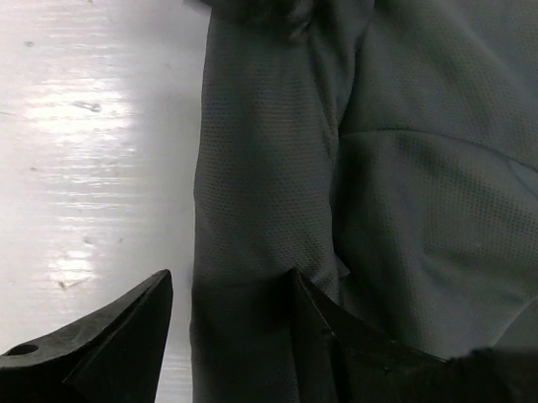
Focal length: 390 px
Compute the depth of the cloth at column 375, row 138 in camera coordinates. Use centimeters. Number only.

14.3

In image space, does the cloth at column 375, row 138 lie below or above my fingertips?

above

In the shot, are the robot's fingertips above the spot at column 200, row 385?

yes

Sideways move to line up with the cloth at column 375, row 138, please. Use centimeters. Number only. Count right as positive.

5.4

